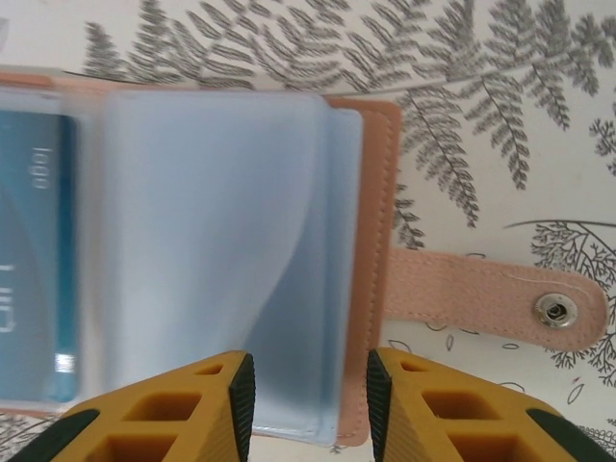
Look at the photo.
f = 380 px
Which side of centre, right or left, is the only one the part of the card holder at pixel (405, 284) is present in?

right

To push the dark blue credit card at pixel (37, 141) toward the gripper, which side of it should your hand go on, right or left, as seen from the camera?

left

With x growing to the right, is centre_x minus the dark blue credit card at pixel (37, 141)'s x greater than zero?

yes

